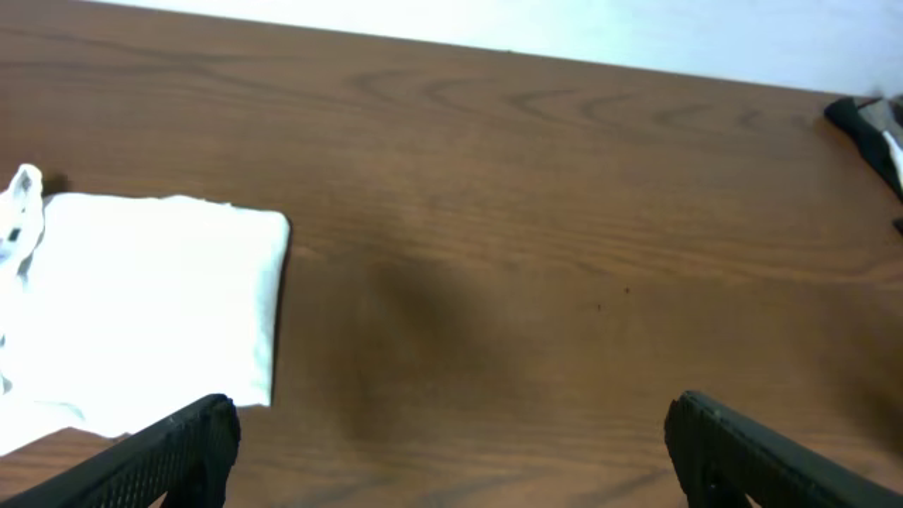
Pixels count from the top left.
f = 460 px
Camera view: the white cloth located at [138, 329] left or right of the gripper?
Looks like left.
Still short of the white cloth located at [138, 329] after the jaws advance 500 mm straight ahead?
No.
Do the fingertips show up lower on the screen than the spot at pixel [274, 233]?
Yes.
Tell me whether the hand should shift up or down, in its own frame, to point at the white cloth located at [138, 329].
Move down.
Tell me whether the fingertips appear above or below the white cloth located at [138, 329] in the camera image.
The fingertips appear below the white cloth located at [138, 329] in the camera image.
